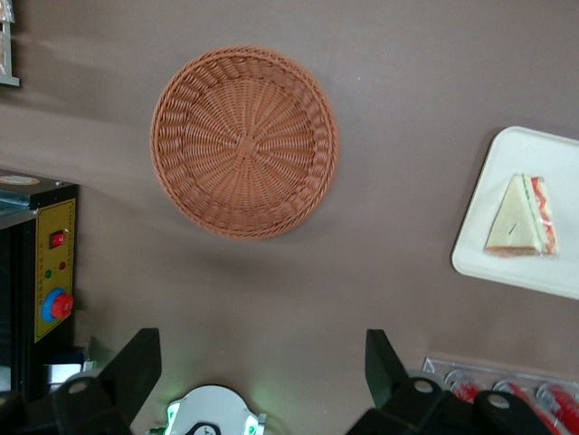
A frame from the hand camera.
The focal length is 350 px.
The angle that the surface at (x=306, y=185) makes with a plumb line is 40 degrees.
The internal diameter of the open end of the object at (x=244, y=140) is 10.9 inches.
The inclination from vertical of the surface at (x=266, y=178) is 89 degrees.
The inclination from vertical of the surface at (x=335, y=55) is 90 degrees.
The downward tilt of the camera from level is 76 degrees.
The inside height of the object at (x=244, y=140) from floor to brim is 1.7 inches.
